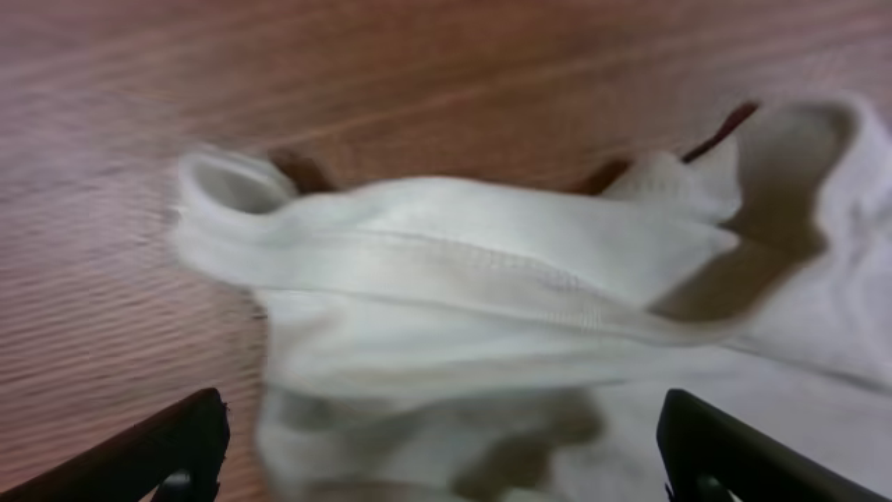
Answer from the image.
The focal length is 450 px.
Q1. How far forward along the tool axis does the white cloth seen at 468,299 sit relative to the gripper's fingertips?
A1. Approx. 2.0cm.

